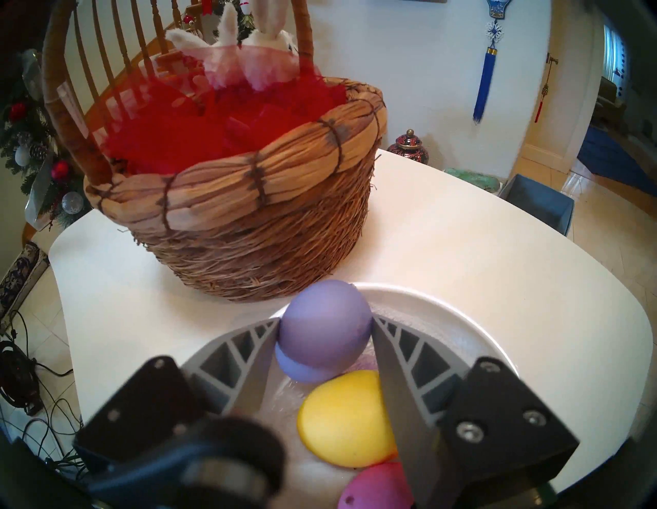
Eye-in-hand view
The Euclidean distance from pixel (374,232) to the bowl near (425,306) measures 13.0 cm.
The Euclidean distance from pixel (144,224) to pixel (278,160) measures 7.1 cm.
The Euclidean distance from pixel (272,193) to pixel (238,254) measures 4.6 cm.
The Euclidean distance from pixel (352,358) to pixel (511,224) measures 24.2 cm.
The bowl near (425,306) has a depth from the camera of 13.0 cm.
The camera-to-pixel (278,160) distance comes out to 10.8 cm.
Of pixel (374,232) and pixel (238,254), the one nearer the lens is pixel (238,254).
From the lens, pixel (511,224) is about 24.5 cm away.
